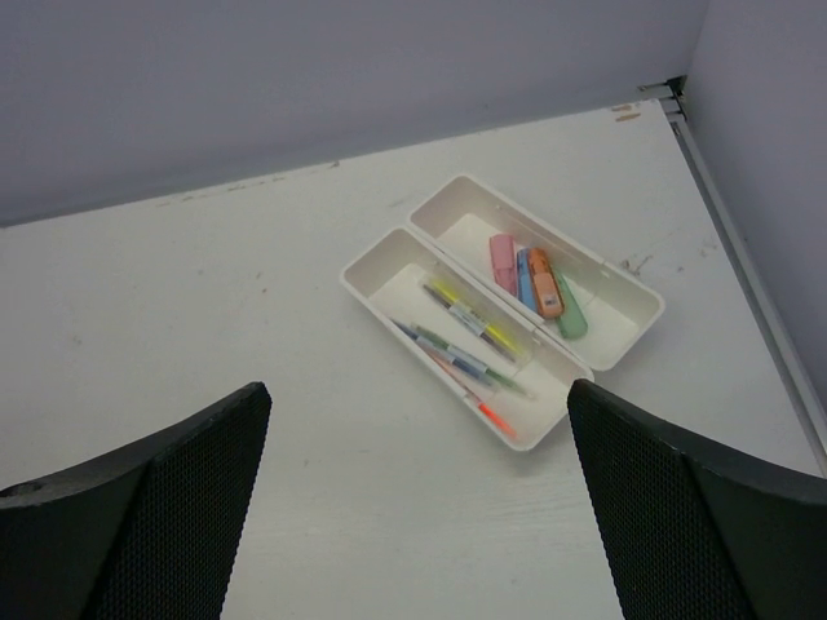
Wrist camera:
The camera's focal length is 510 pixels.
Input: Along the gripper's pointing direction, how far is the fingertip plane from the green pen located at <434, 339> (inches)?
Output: 9.9 in.
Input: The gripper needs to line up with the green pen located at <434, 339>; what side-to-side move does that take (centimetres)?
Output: Right: 1.3 cm.
